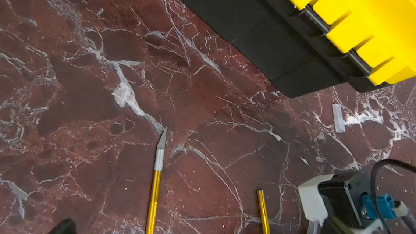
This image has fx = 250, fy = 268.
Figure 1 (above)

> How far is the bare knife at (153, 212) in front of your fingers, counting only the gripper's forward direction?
about 99 mm
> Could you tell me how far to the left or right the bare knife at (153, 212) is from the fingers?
left: 42 mm
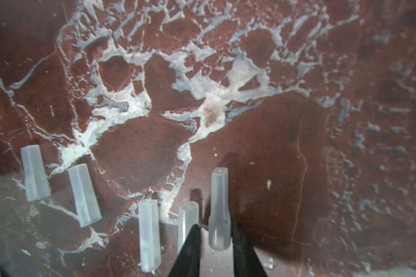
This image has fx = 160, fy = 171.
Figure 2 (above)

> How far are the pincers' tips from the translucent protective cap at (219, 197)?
about 23 mm
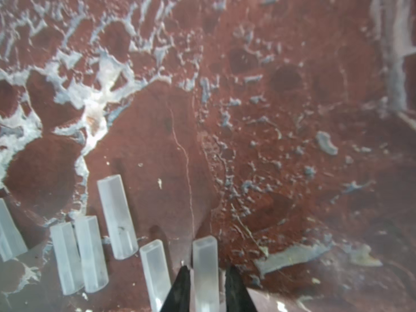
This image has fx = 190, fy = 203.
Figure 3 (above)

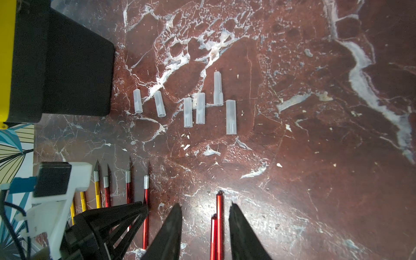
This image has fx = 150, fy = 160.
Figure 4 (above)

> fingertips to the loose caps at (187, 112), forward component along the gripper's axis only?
about 134 mm
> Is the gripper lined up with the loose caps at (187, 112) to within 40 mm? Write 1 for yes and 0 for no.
1
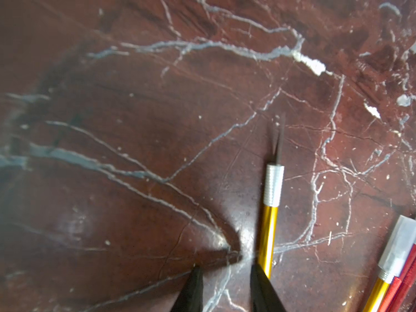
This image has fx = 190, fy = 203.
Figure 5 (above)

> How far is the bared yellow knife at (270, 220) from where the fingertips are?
about 34 mm
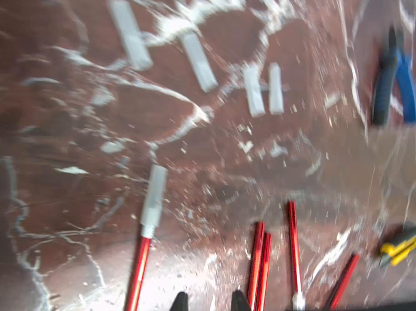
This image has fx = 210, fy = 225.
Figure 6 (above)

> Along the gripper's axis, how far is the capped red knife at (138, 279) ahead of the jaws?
about 41 mm
